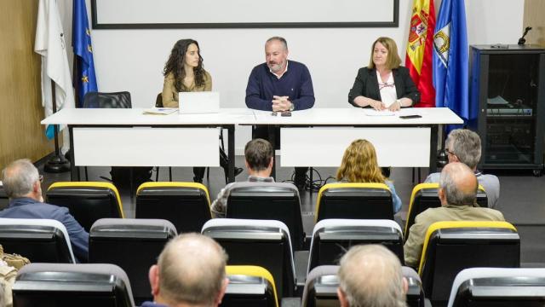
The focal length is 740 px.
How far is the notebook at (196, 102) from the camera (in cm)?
596.9
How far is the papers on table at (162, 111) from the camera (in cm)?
611.7
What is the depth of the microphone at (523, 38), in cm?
721.1
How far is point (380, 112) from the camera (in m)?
5.965
